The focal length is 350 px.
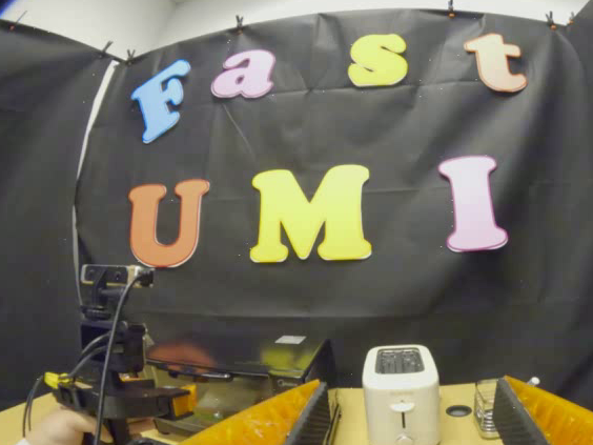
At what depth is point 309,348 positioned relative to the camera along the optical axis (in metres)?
0.57

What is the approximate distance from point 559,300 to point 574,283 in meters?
0.07

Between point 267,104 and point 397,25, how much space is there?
1.847ft

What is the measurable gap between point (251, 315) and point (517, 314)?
2.474 ft

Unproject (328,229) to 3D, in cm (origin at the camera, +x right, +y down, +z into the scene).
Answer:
(8.7, 2.3, 92.7)

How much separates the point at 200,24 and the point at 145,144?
2.184 feet

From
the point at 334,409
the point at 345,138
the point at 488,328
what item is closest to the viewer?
the point at 334,409

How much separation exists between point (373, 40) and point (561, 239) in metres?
0.96

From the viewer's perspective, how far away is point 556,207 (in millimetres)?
747

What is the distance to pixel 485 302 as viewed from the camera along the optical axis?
2.522ft

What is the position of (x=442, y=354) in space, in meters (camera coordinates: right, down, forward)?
(0.372, 0.401, 0.776)

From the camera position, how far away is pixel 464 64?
899 millimetres

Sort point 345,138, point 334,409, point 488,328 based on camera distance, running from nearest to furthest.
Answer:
point 334,409
point 488,328
point 345,138

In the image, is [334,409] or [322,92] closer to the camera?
[334,409]

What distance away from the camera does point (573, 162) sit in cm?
74.6

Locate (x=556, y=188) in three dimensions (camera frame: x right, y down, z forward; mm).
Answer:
(727, -132, 755)

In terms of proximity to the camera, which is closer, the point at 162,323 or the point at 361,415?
the point at 361,415

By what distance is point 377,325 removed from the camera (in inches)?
33.11

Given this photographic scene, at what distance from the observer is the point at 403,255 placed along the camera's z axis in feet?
2.81

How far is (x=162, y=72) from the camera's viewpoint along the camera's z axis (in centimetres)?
119.3

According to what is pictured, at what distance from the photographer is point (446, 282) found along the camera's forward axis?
809mm

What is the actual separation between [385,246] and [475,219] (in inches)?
10.35

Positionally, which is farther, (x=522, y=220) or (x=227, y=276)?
(x=227, y=276)
